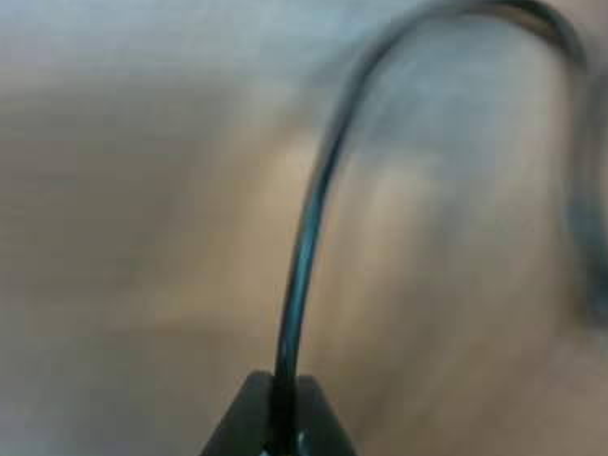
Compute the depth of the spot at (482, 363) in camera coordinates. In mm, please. Approx. 152 millimeters.
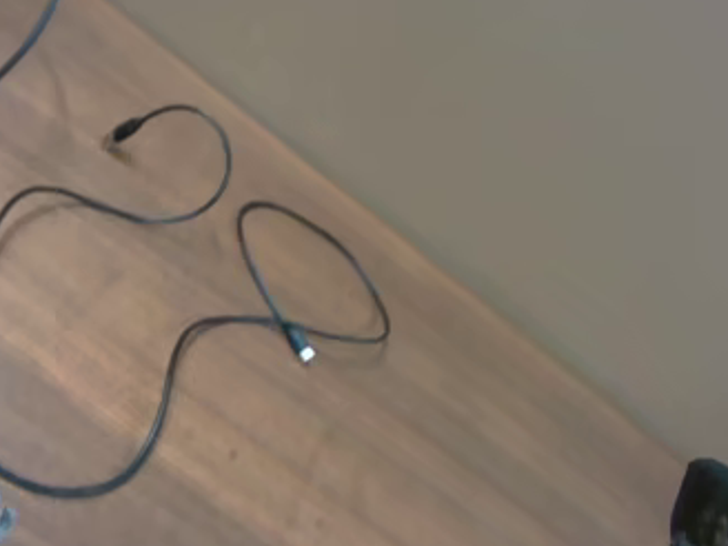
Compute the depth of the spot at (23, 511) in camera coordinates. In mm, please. Approx. 316 millimeters.
